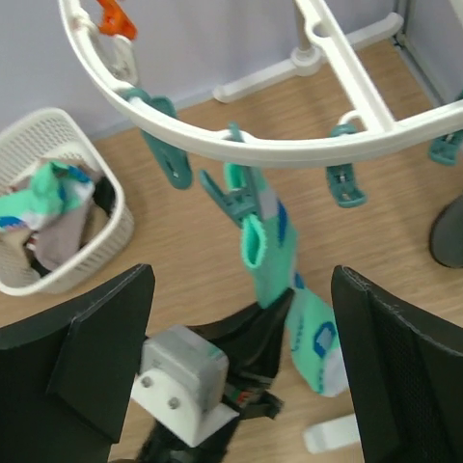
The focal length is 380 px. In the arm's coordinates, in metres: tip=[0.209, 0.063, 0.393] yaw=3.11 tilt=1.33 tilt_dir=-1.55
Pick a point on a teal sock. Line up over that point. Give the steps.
Teal sock: at (272, 275)
Spot straight below the gripper: (308, 367)
Error right in the image ≈ -0.010 m
Error up in the image ≈ 0.049 m
Image right, in the arm's axes = (cos(yaw), sin(yaw)) = (cos(3.11), sin(3.11)) = (-1.000, 0.032)
Image up, in the arm's axes = (-sin(yaw), cos(yaw)) = (-0.032, -1.000)
Move = error right × image right + error up × image up = -0.010 × (-1.000, 0.032) + 0.049 × (-0.032, -1.000) = (0.008, -0.049) m
New position = tip + move = (0.209, 0.063) + (0.008, -0.049) = (0.217, 0.014) m
Length of the move = √(0.008² + (-0.049)²) = 0.050 m
Lined up before the move (within 0.02 m)? 0.050 ≥ 0.02, so no
